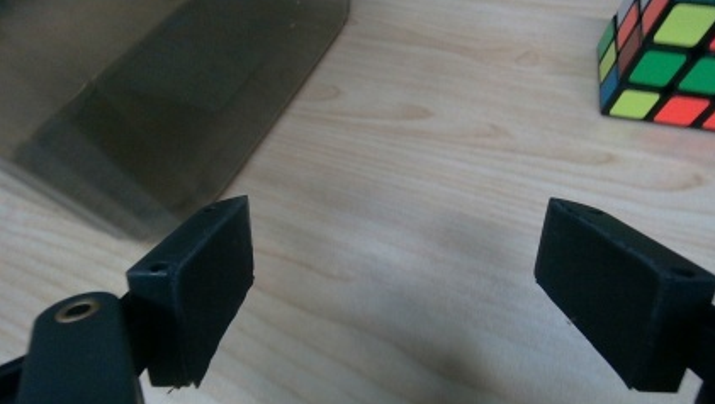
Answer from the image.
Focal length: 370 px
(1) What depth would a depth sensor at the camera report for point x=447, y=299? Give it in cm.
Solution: 13cm
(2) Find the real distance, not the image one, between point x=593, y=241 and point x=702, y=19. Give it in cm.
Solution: 12cm
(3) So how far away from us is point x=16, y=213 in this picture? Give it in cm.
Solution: 17cm
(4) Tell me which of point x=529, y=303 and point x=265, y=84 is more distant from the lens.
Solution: point x=265, y=84
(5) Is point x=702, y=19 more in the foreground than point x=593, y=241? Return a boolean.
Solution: false
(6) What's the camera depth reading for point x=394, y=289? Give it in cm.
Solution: 14cm
